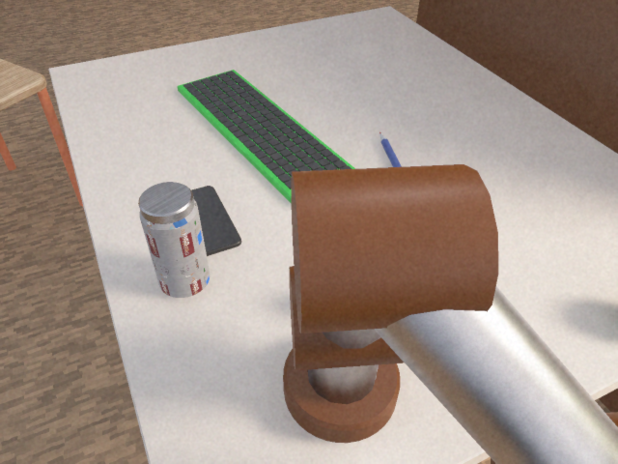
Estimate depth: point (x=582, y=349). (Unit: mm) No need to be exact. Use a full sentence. In this image, the depth of point (x=582, y=349) is roughly 626 millimeters.
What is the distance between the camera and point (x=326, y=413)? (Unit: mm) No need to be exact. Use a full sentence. From where the picture was taken, point (x=326, y=413) is about 528 millimeters away.
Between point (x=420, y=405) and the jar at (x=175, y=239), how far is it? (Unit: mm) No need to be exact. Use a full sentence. Point (x=420, y=405) lies at a distance from the jar at (x=175, y=239) of about 330 millimeters.
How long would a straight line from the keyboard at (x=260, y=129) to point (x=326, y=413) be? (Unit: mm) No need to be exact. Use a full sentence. distance from the keyboard at (x=260, y=129) to point (x=326, y=413) is roughly 560 millimeters
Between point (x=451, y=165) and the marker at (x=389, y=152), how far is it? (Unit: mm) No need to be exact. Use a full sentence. Measured point to point, the marker at (x=389, y=152) and point (x=451, y=165) are 595 millimeters apart.
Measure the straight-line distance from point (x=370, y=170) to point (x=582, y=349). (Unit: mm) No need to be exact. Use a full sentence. Measured in 3D, the distance from point (x=370, y=170) to point (x=582, y=349) is 467 millimeters.
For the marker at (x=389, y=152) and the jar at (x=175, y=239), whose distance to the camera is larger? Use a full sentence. Of the marker at (x=389, y=152) and the jar at (x=175, y=239), the one sitting further away is the marker.
